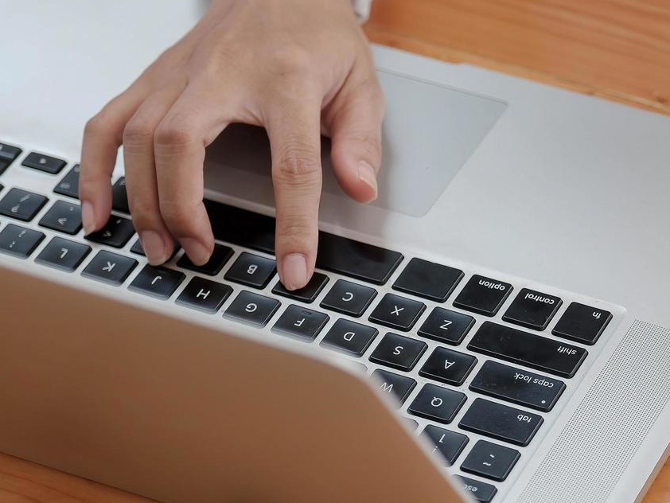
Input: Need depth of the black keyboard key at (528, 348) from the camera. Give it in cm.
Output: 71.6 centimeters
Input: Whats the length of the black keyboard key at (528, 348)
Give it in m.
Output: 0.040 meters
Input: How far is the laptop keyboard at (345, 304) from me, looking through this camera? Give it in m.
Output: 0.733 meters
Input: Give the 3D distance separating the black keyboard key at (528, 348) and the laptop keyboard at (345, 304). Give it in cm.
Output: 7.3 centimeters
